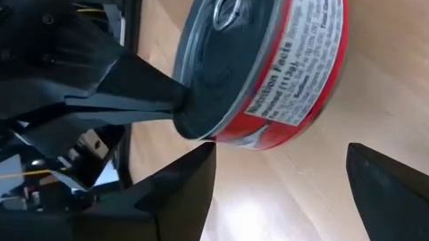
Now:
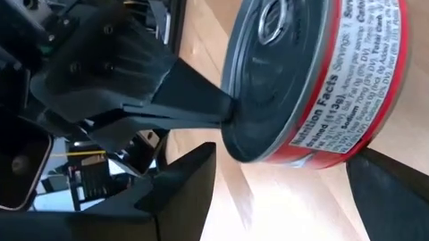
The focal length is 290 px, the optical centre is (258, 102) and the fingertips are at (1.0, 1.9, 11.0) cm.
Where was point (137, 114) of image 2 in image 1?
[81, 109]
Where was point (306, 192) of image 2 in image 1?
[274, 205]
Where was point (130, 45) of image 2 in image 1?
[73, 37]
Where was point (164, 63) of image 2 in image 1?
[110, 54]
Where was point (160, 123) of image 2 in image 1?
[107, 118]
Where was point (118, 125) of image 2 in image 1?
[58, 123]
